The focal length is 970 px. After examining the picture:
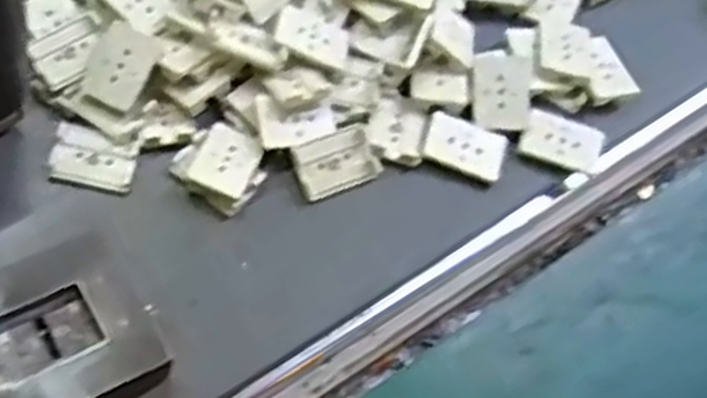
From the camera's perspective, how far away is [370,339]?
0.459 meters

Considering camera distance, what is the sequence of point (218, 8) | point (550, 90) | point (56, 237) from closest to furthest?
point (56, 237), point (218, 8), point (550, 90)

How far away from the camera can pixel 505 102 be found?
1.597ft

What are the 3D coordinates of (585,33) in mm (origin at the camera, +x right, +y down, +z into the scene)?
(113, -83, 508)

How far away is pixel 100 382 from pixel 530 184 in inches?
8.97

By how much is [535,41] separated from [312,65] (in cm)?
11.7

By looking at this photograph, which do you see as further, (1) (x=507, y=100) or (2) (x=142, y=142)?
(1) (x=507, y=100)

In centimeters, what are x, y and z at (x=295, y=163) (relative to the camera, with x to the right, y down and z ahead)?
(-2.7, -1.6, 44.6)

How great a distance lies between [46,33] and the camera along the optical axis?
44.0 cm

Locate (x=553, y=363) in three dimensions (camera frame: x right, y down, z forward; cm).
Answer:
(9.3, 7.8, 48.6)

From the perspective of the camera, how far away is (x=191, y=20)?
1.466 ft

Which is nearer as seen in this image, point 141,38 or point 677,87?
point 141,38

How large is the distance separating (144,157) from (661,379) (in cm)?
26.8

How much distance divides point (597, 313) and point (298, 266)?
6.05 inches

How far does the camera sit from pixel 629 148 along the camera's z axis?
0.493 m

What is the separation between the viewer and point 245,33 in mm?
456

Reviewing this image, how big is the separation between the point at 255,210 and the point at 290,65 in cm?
7.2

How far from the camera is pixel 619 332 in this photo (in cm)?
49.5

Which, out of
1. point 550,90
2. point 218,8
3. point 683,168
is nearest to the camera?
point 218,8

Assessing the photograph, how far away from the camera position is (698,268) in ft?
1.728

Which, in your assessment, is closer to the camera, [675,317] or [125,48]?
[125,48]

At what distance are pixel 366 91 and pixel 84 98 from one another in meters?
0.134

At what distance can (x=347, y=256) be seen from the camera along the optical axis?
0.451 meters
